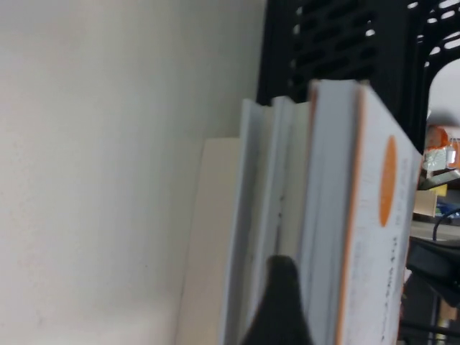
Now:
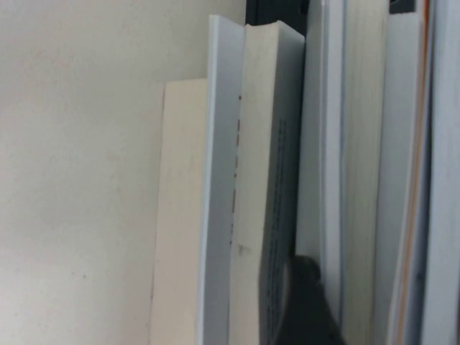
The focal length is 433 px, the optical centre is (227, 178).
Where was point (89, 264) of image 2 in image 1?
[150, 257]
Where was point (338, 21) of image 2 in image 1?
[335, 108]
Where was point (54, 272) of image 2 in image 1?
[130, 258]
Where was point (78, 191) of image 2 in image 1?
[149, 204]
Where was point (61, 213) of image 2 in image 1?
[138, 217]
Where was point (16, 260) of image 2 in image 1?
[111, 244]
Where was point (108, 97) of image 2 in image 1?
[173, 142]
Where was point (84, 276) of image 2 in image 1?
[146, 265]
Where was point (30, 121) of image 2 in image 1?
[129, 153]
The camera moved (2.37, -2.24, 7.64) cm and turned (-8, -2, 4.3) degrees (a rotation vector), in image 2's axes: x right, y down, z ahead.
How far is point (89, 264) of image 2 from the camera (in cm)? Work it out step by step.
Same point in image 1: (150, 257)
Lens distortion: small
Corrected for the turn = (150, 257) rotated by (8, 2, -4.3) degrees = (170, 200)
Disparity in x = 170 - 89 = 81 px
Pixels from centre = 170 - 227 = -57 px
Depth = (focal length * move right - pixels from centre * move ahead) / disparity = (433 * 2.37 - (-57) * 7.64) / 81 = (1026.21 - (-435.48)) / 81 = 1461.69 / 81 = 18.0 cm
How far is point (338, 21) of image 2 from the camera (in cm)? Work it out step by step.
Same point in image 1: (335, 108)
Lens distortion: small
Corrected for the turn = (335, 108) rotated by (8, 2, -4.3) degrees = (347, 34)
Disparity in y = 34 - 21 = 13 px
Pixels from centre = 34 - 178 = -144 px
Depth = (focal length * move down - pixels from centre * move ahead) / disparity = (433 * (-2.24) - (-144) * 7.64) / 13 = (-969.92 - (-1100.16)) / 13 = 130.24 / 13 = 10.0 cm
